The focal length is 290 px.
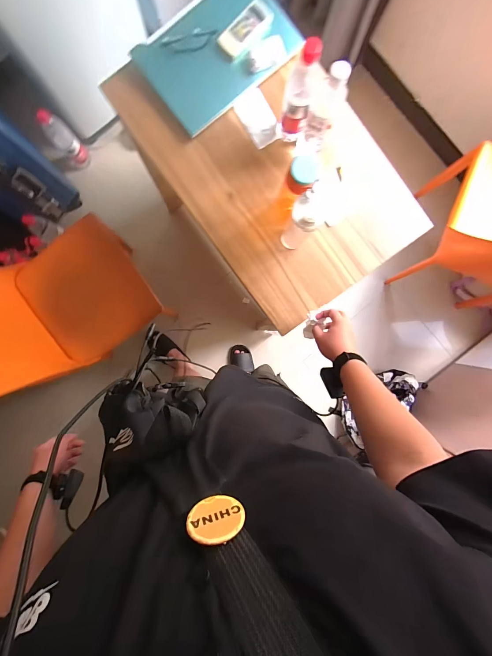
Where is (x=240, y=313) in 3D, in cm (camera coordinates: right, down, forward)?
(-3.7, -7.4, 153.3)

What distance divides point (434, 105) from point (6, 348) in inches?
94.06

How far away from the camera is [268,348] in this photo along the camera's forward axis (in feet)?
5.062

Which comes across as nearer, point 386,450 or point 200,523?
point 200,523

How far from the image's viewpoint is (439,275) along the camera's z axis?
5.682ft

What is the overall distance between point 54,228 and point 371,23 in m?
1.646

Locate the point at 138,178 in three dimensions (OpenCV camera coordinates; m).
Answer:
(-0.627, -0.855, 1.688)

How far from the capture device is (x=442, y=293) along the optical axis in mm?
1749

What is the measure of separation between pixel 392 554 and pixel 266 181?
2.629 ft

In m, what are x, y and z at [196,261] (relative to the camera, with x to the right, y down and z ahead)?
(-0.248, -0.322, 1.432)

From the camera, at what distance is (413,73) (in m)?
1.688

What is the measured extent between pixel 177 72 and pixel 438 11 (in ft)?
4.945

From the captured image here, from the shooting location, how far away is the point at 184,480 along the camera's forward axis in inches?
10.05

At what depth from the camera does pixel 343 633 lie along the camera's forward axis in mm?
140

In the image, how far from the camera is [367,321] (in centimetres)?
166.0

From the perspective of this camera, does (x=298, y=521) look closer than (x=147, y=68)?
Yes

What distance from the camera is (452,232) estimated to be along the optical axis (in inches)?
47.83

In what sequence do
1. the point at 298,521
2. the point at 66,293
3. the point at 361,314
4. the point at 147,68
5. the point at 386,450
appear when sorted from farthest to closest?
the point at 361,314, the point at 66,293, the point at 147,68, the point at 386,450, the point at 298,521

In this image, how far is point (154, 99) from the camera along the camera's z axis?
751 millimetres

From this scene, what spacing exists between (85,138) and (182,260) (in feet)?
2.531

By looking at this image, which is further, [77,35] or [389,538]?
[77,35]

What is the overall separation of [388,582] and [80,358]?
1.189 meters

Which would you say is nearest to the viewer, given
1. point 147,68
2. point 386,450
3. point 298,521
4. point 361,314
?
point 298,521
